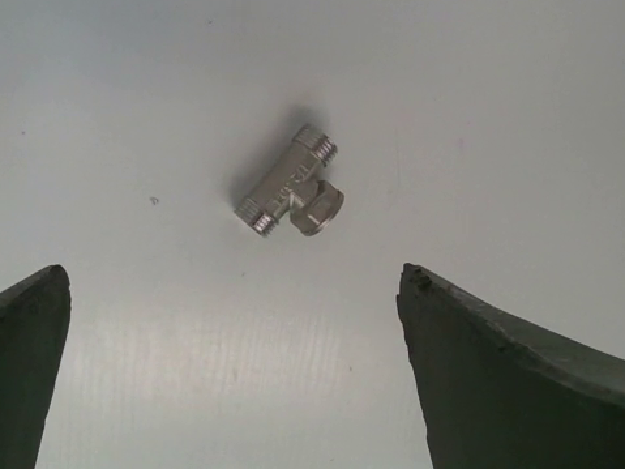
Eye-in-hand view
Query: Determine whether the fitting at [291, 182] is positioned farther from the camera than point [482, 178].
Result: No
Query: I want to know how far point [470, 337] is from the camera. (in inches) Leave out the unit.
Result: 4.2
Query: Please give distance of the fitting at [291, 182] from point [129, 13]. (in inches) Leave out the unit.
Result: 3.8
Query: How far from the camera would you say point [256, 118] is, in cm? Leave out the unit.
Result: 24.9
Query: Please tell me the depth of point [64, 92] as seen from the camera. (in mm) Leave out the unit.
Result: 214
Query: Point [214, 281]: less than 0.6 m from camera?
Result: Yes
